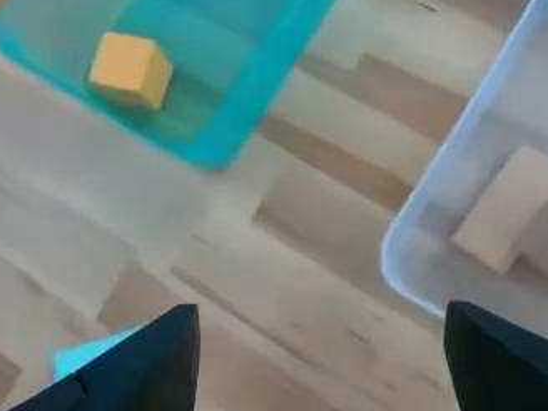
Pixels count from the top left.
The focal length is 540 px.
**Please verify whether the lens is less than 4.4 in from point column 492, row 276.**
no

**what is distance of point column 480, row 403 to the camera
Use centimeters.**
8.9

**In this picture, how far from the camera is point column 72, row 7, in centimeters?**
32.4

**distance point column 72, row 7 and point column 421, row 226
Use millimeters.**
238

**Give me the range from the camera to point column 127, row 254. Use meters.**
0.305

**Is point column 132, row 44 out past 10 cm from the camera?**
yes

